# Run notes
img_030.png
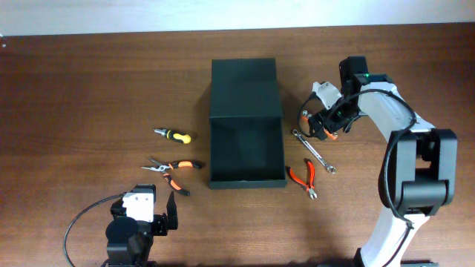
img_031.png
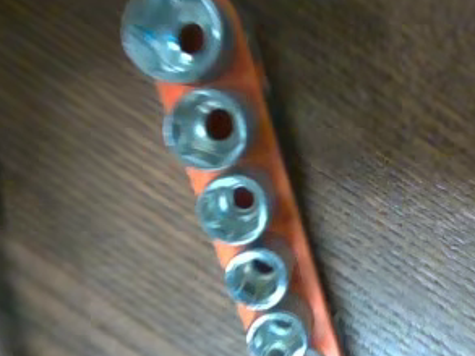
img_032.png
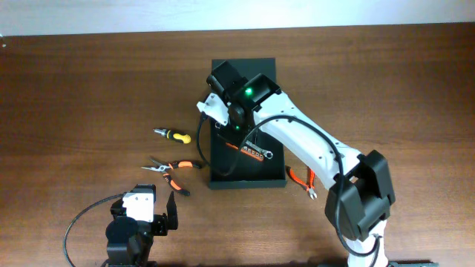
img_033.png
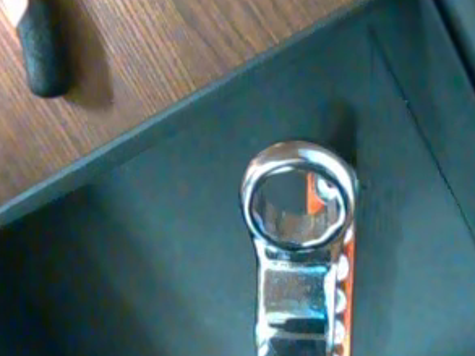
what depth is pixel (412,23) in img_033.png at about 142 millimeters
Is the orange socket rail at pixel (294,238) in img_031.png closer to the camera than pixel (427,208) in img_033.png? yes
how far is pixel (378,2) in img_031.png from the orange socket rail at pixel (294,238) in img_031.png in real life about 48 millimeters
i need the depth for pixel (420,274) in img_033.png about 205 millimeters
